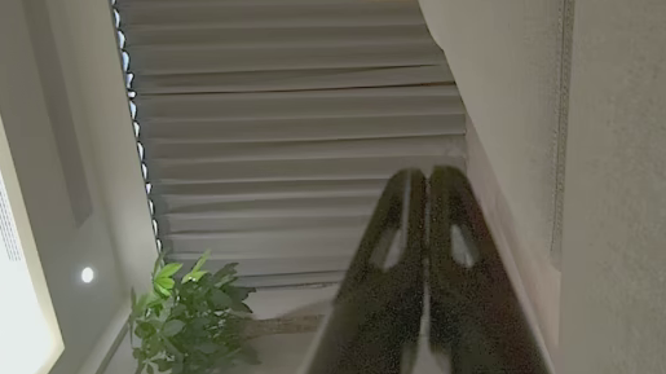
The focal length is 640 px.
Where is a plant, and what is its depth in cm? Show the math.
Pixel: (188, 322)
Endpoints: (133, 344), (246, 325)
Span in the image = √((246 - 133)² + (344 - 325)²) = 115 px
Physical span ≈ 59.8 cm
Depth = focal length · physical span / span in the image = 640 · 59.8 / 115 = 332.8 cm
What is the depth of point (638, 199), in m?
0.27
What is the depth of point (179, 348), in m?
3.35
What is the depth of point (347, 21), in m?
3.73
